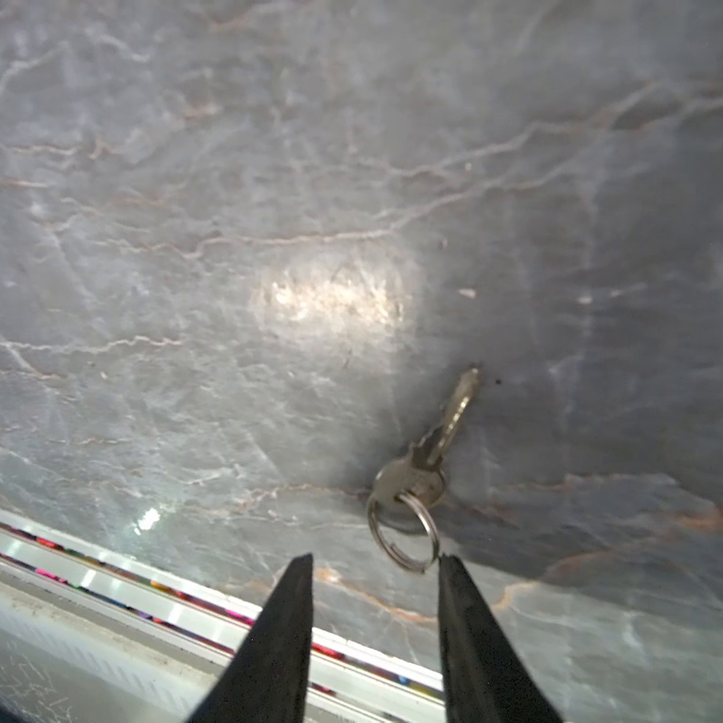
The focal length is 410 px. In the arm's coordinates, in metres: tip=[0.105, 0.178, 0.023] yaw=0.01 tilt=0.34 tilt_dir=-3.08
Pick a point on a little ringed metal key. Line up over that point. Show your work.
Little ringed metal key: at (410, 483)
Going straight down, the gripper lands at: (385, 534)
Gap right in the picture ≈ 0.006 m
Gap up in the picture ≈ 0.018 m
Picture right, in the arm's axes = (cos(yaw), sin(yaw)) = (cos(0.01), sin(0.01)) = (1.000, 0.010)
Picture up, in the arm's axes = (-sin(yaw), cos(yaw)) = (-0.010, 1.000)
Move = gap right × picture right + gap up × picture up = 0.006 × (1.000, 0.010) + 0.018 × (-0.010, 1.000) = (0.006, 0.018) m
Target = tip + move = (0.105, 0.178) + (0.006, 0.018) = (0.111, 0.196) m
Distance to move = √(0.006² + 0.018²) = 0.019 m
Already lined up (within 0.02 m)? 0.019 < 0.02, so yes
